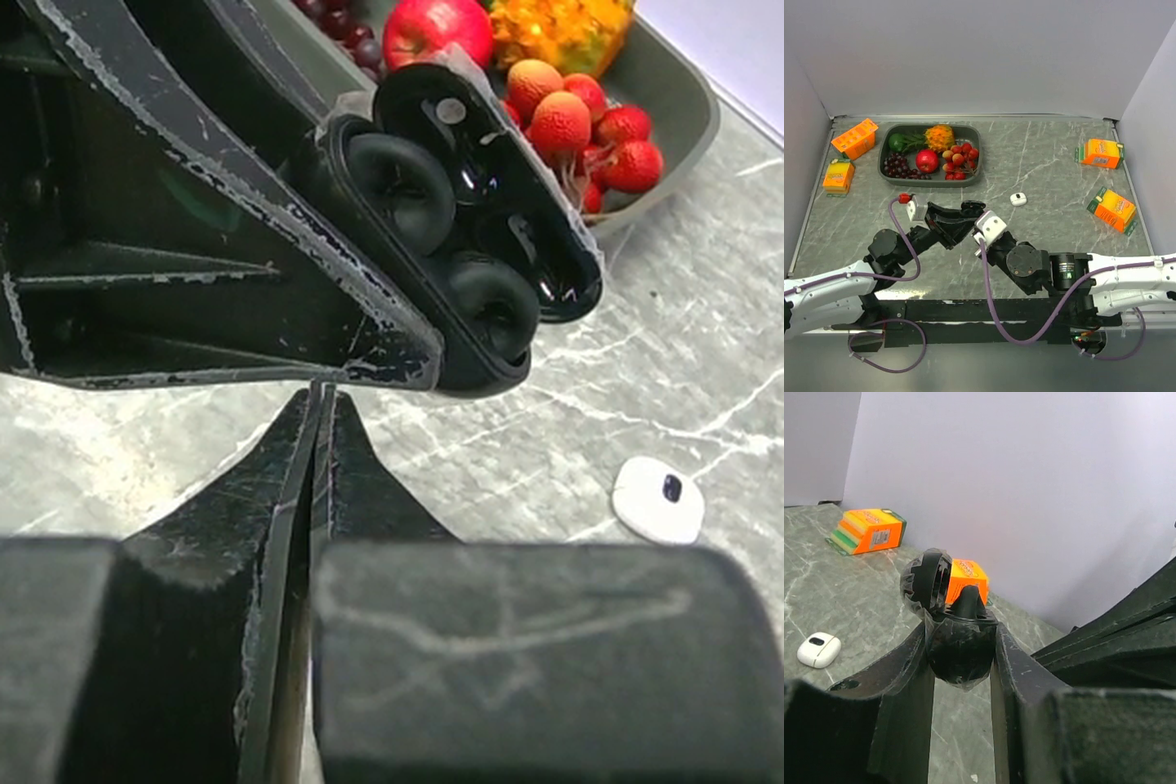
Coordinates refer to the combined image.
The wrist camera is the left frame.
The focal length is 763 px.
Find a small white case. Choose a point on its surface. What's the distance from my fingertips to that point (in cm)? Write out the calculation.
Where the fingertips would meet: pixel (321, 410), depth ≈ 14.9 cm
Small white case: pixel (657, 499), depth ≈ 44.0 cm
Forward = object depth - fingertip depth = 44.0 - 14.9 = 29.1 cm
Right of the fingertips ≈ 18.5 cm
Down from the fingertips ≈ 8.8 cm
Distance = sqrt(forward^2 + right^2 + down^2) = sqrt(29.1^2 + 18.5^2 + 8.8^2) = 35.6 cm
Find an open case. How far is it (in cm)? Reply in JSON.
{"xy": [461, 232], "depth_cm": 15.5}
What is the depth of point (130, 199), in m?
0.14
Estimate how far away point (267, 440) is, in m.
0.12
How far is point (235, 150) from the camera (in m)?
0.13
